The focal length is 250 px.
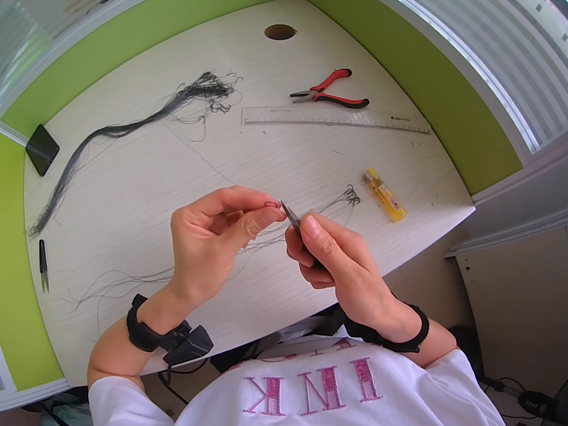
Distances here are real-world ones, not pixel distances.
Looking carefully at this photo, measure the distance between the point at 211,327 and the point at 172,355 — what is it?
0.213 feet

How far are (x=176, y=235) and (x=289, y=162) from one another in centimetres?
20.0

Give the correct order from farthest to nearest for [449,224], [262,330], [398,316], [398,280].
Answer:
1. [398,280]
2. [449,224]
3. [262,330]
4. [398,316]

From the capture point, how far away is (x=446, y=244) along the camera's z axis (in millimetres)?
1075

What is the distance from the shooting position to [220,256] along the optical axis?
18.4 centimetres

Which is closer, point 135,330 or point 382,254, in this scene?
point 135,330

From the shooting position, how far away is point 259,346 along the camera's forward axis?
390 millimetres

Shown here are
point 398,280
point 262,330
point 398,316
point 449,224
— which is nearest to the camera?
point 398,316

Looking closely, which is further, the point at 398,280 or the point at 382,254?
the point at 398,280

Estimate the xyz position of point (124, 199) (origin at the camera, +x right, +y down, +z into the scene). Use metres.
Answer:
(-0.242, -0.023, 0.328)

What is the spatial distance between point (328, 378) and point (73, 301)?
15.86 inches

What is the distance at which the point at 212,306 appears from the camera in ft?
0.969

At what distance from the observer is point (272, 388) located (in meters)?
0.206

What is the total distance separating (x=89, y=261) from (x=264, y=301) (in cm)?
28.7

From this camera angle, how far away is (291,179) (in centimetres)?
33.5

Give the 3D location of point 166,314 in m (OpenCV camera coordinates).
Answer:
(-0.107, 0.095, 0.201)

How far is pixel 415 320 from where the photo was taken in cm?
21.6

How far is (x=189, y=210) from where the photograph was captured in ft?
0.606

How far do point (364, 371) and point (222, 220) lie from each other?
203mm

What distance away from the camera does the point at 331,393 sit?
19.0 cm

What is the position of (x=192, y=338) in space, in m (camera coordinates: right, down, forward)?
(-0.097, 0.136, 0.234)

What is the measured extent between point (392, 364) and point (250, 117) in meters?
0.373
